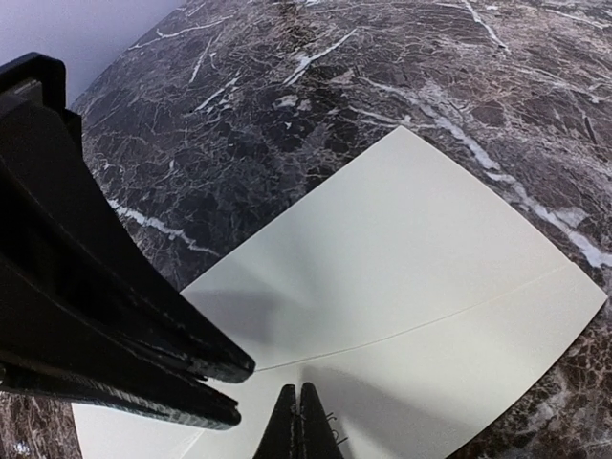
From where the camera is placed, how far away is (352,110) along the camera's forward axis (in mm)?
156

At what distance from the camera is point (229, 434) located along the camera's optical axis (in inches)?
3.95

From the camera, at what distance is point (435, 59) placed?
0.504ft

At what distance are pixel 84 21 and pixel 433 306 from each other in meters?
0.67

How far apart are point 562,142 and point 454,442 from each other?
121 mm

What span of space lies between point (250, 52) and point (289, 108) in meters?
0.10

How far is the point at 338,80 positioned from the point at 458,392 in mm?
164

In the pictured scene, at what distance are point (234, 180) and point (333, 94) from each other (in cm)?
7.1

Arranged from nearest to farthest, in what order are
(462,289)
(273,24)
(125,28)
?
(462,289), (273,24), (125,28)

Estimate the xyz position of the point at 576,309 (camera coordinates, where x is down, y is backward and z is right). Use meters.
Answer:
(0.025, -0.076, 0.088)

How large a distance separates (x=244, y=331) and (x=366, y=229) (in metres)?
0.06

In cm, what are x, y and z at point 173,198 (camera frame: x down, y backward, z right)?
(-1.8, -17.8, -7.1)

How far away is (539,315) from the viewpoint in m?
0.08

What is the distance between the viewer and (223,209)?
0.16 m

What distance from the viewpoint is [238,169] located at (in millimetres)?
166

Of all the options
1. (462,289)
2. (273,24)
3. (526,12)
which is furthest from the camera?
(273,24)

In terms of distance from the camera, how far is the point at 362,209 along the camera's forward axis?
125 mm

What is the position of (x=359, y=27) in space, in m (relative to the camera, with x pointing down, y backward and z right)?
(-0.143, -0.198, 0.044)

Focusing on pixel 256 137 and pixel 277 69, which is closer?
pixel 256 137

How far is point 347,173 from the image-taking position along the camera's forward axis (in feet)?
0.45

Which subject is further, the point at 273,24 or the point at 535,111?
the point at 273,24

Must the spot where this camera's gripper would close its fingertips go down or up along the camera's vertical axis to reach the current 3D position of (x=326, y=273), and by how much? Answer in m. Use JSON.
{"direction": "up", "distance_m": 0.036}

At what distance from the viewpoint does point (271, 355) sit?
0.11 meters

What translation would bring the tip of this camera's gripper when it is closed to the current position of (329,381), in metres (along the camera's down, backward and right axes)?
(-0.003, -0.005, 0.010)

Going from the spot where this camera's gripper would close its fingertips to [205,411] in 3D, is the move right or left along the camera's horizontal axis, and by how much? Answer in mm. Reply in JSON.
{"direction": "left", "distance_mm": 18}

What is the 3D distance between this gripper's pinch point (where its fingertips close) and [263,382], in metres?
0.02

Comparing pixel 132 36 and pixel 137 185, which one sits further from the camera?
pixel 132 36
